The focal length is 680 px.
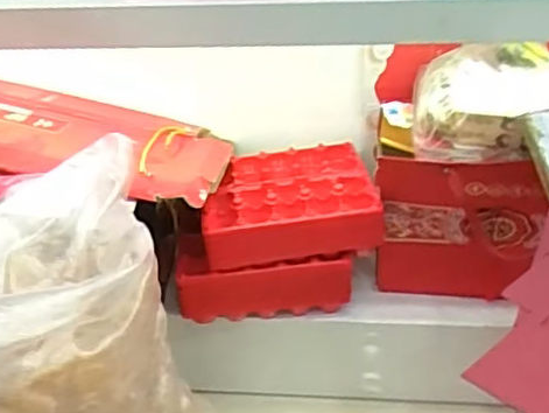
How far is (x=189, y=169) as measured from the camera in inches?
34.30

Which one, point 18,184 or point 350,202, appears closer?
point 18,184

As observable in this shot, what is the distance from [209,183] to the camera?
33.07 inches

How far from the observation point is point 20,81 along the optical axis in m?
1.046

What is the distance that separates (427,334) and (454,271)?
9.8 centimetres

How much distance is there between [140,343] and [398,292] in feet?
1.553

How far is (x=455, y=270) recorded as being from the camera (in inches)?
38.07

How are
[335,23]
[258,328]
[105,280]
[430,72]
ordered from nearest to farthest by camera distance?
[105,280], [335,23], [430,72], [258,328]

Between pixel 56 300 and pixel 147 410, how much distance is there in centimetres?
15.6

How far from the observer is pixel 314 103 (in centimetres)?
101.0

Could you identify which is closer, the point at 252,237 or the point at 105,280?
the point at 105,280

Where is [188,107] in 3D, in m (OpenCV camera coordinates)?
(-0.129, -0.147, 1.016)

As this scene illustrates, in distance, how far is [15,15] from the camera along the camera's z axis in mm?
794

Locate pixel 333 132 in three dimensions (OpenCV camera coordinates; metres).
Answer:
(0.096, -0.119, 1.092)

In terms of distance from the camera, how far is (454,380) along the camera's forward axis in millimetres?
987

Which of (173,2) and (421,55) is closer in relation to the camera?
(173,2)

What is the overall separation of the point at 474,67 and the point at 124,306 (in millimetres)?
517

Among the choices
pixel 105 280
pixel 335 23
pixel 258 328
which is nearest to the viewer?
pixel 105 280

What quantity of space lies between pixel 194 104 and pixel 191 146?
0.079m

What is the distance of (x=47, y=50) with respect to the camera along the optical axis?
0.829 metres

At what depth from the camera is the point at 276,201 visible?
0.903 meters

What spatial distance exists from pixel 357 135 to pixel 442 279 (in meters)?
0.278

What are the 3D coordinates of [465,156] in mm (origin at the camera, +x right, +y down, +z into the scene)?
(239, -62, 844)
